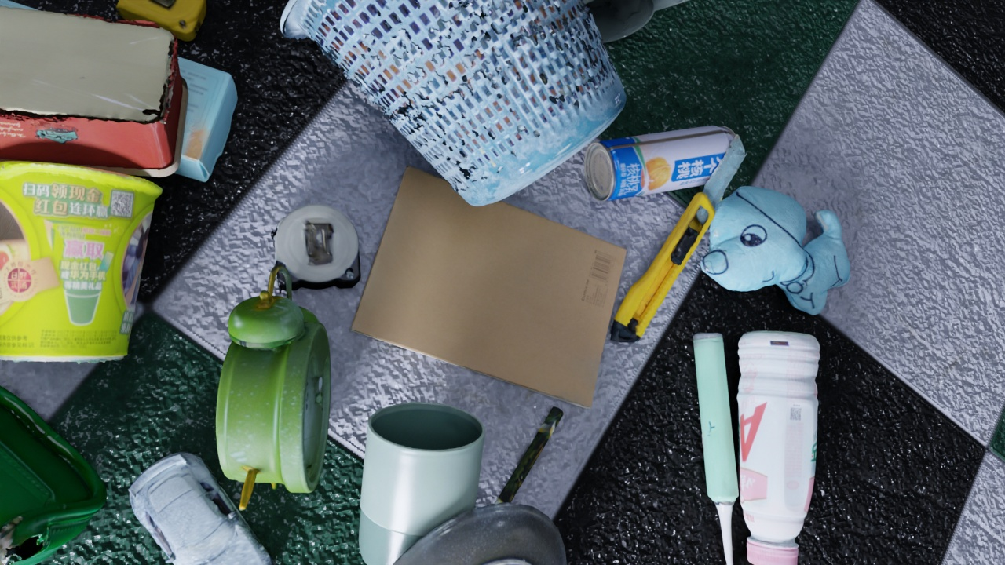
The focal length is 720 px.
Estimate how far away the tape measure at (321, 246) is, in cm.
56.2
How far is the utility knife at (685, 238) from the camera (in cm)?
63.3
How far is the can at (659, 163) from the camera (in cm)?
65.1
